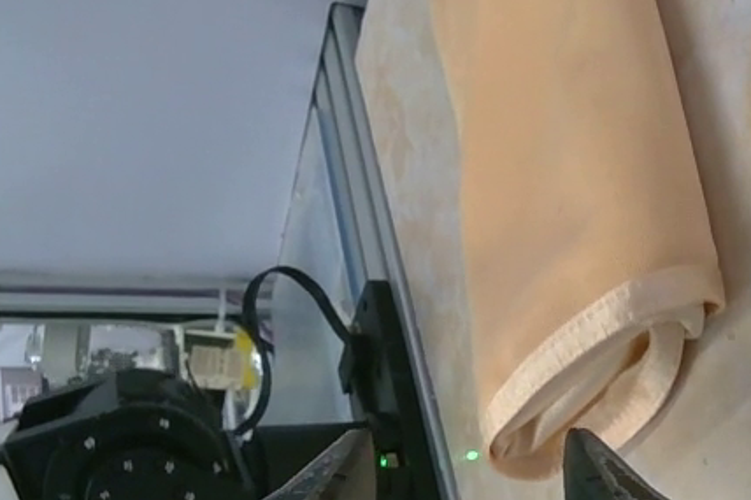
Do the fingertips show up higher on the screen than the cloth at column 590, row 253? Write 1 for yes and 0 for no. 0
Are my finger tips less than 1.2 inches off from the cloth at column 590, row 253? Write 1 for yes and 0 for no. 0
